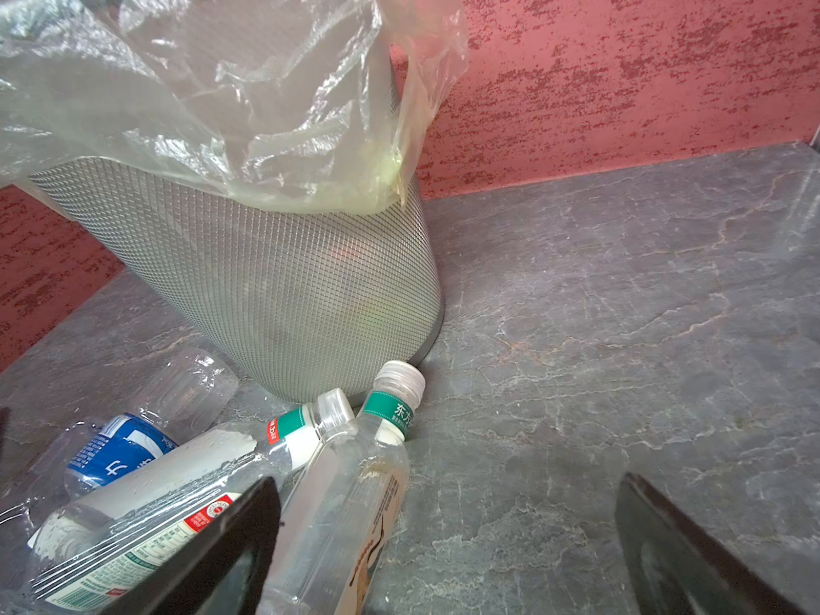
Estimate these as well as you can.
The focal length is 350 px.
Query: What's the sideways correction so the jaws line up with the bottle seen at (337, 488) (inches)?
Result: Left by 3.1 inches.
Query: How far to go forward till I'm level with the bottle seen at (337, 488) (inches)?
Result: 4.6 inches.
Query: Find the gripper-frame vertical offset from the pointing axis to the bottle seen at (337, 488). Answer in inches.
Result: Down by 6.2 inches.
